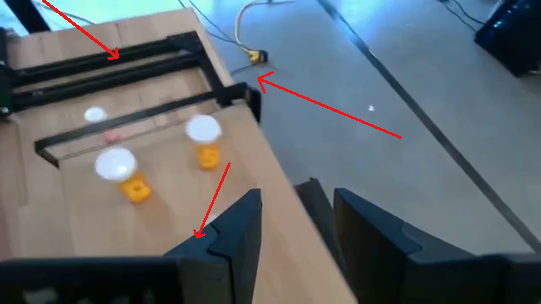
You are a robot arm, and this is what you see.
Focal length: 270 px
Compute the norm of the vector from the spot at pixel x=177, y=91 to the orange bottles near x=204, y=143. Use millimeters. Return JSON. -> {"estimate_mm": 313}
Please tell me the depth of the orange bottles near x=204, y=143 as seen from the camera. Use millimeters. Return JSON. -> {"estimate_mm": 227}
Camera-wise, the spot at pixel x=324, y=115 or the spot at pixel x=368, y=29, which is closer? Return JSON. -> {"estimate": "spot at pixel x=324, y=115"}
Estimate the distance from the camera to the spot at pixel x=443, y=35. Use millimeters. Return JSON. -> {"estimate_mm": 2134}
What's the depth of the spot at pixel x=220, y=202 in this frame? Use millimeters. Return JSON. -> {"estimate_mm": 256}
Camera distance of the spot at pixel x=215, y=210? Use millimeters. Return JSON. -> {"estimate_mm": 252}
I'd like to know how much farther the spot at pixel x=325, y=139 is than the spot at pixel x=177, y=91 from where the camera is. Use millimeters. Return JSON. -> {"estimate_mm": 1019}
